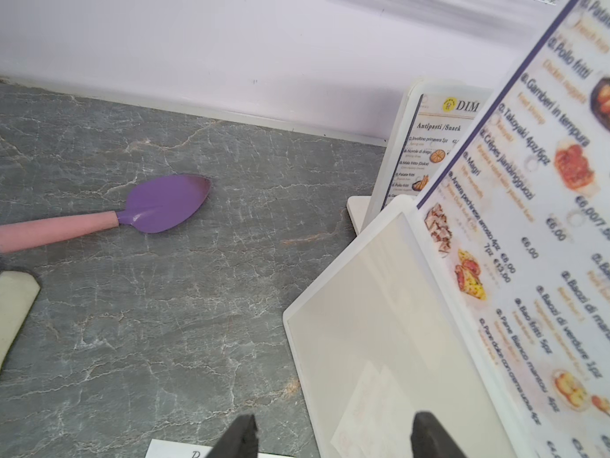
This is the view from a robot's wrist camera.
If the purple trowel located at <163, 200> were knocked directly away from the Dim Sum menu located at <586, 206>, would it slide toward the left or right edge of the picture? left
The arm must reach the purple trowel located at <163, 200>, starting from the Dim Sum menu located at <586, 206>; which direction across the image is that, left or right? left
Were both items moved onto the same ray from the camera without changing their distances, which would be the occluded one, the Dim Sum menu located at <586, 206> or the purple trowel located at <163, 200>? the purple trowel
